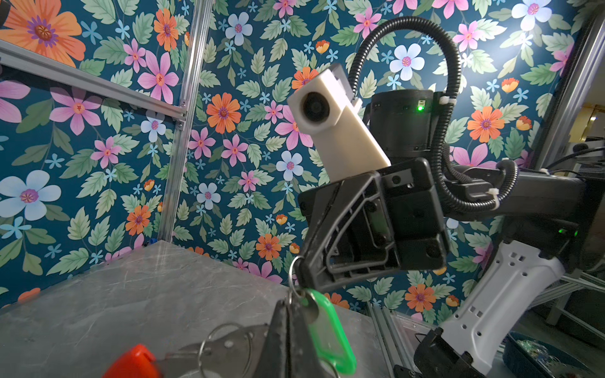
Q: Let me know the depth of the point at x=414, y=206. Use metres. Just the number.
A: 0.144
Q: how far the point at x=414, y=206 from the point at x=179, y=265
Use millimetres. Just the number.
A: 639
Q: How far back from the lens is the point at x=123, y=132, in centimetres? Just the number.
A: 52.4
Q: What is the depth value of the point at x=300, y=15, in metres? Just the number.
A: 0.617
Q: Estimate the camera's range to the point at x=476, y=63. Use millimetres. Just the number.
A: 561
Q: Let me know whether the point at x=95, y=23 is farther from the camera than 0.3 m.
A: Yes.
